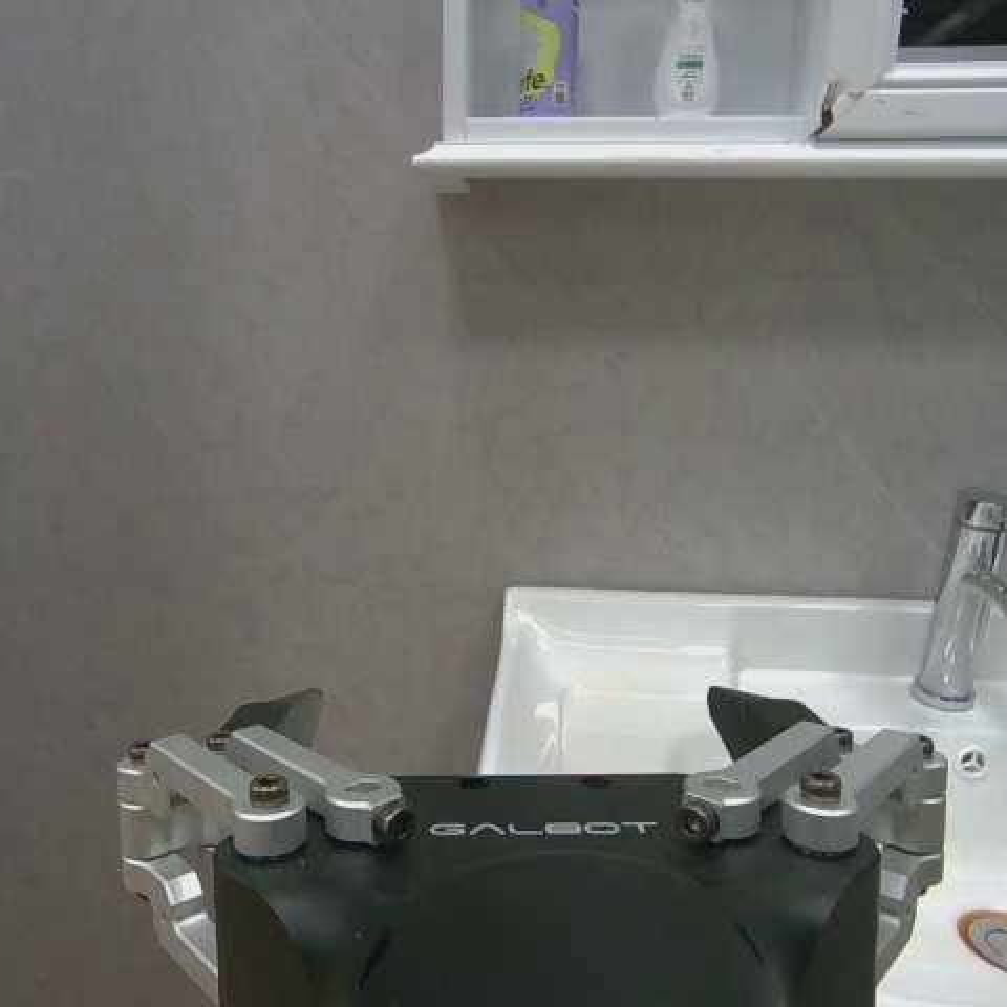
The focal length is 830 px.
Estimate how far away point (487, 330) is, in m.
0.761
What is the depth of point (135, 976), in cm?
99.2
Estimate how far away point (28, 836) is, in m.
0.952
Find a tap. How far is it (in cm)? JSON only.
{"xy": [970, 582], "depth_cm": 67.9}
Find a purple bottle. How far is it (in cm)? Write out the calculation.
Pixel: (542, 47)
Edge pixels: (523, 58), (575, 58)
Apparent span = 575 − 523 = 52 px
Real span ≈ 4.0 cm
Depth = focal length × real span ÷ apparent span = 830 × 4.0 ÷ 52 = 63.8 cm
